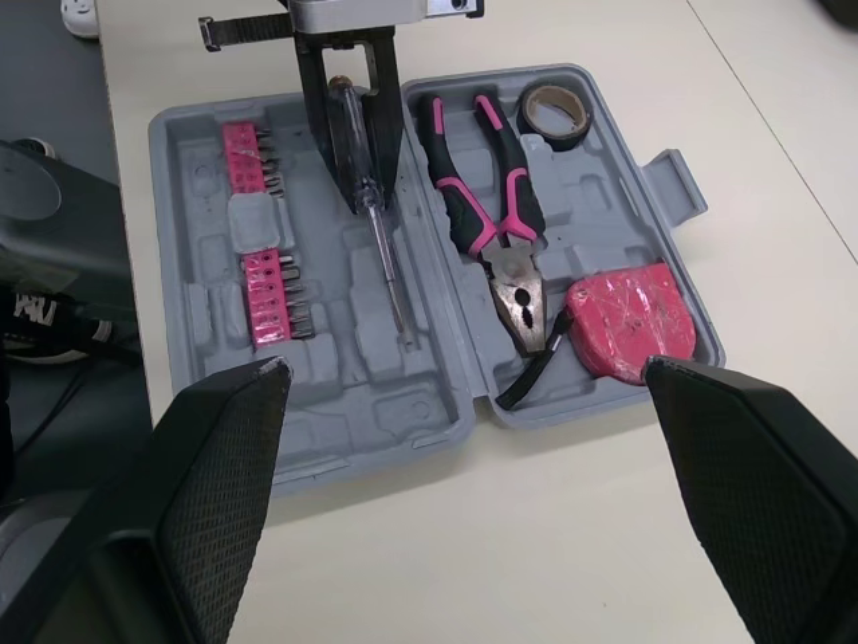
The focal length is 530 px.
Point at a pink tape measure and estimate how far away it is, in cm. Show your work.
Pixel: (628, 310)
Opposite edges: (579, 281), (597, 376)
Size in the image = sqrt((597 - 579)**2 + (376 - 281)**2) = 97 px
True size ~ 4.7 cm
Distance from the camera = focal length * true size / size in the image = 530 * 4.7 / 97 = 25.7 cm
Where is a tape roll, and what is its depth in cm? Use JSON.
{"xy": [553, 108], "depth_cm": 30.9}
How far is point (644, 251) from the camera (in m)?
0.276
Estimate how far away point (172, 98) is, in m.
0.291
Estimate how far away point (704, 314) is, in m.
0.254
